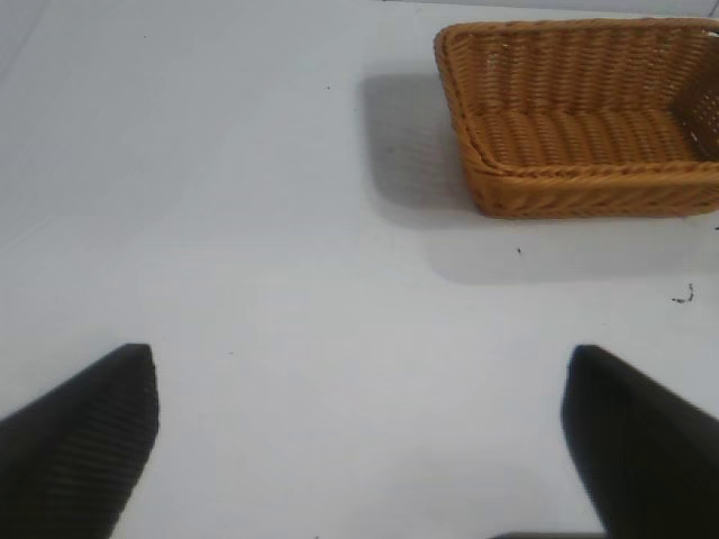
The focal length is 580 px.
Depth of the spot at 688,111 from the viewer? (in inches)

19.5 inches or so.

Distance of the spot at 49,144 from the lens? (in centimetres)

Estimated at 46.0 centimetres.

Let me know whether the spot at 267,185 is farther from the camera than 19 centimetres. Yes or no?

Yes.

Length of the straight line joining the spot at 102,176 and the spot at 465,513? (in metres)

approx 0.346 metres

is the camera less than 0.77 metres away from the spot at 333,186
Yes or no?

Yes.

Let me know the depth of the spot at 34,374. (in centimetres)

The camera is 35.2 centimetres from the spot at 34,374.

